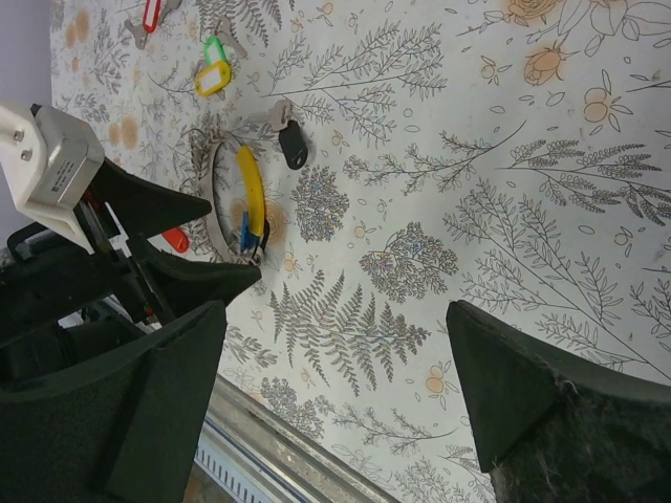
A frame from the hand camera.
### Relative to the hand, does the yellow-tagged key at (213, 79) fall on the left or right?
Left

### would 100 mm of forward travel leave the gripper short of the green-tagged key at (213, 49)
Yep

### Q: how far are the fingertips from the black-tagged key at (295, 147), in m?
0.206 m

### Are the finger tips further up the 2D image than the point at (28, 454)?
Yep

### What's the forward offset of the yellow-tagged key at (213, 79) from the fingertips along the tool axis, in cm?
28.9 cm

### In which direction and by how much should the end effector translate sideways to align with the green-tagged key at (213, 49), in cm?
Left by 11.7 cm

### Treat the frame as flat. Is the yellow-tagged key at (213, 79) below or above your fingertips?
Above

